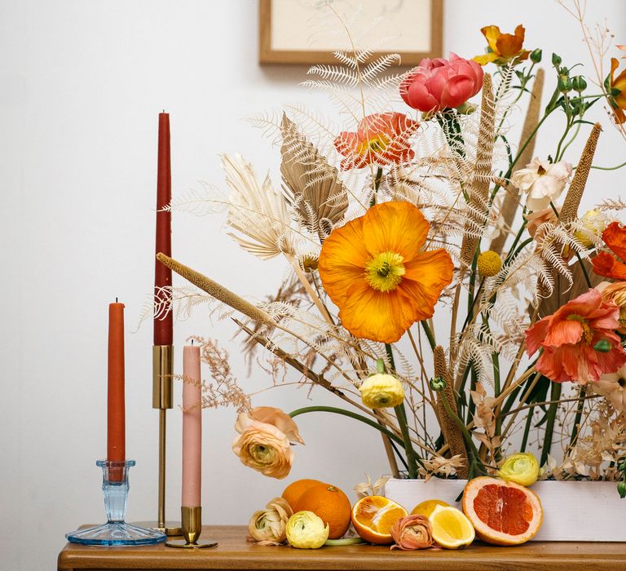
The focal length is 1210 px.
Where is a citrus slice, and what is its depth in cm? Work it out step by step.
Position in the image: (502, 511)
Edge pixels: (463, 492), (539, 528)
Size in pixels = √((539 − 463)² + (528 − 492)²) = 84 px
Actual size ≈ 10.4 cm
Depth = focal length × actual size ÷ size in pixels = 1210 × 10.4 ÷ 84 = 149.8 cm
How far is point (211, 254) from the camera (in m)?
1.86
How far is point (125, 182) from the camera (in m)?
1.85
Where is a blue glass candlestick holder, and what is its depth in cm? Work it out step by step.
Position in the image: (116, 512)
Edge pixels: (114, 462), (116, 545)
Size in pixels = √((116 − 114)² + (545 − 462)²) = 83 px
Actual size ≈ 10.6 cm
Depth = focal length × actual size ÷ size in pixels = 1210 × 10.6 ÷ 83 = 154.5 cm
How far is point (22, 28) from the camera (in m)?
1.86
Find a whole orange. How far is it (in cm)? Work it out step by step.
Position in the image: (327, 507)
Edge pixels: (306, 490), (349, 526)
Size in pixels = √((349 − 306)² + (526 − 490)²) = 56 px
Actual size ≈ 7.0 cm
Depth = focal length × actual size ÷ size in pixels = 1210 × 7.0 ÷ 56 = 151.2 cm
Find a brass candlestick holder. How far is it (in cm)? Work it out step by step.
Position in the image: (163, 405)
Edge pixels: (163, 345), (166, 534)
Size in pixels = √((166 − 163)² + (534 − 345)²) = 189 px
Actual size ≈ 24.6 cm
Depth = focal length × actual size ÷ size in pixels = 1210 × 24.6 ÷ 189 = 157.5 cm
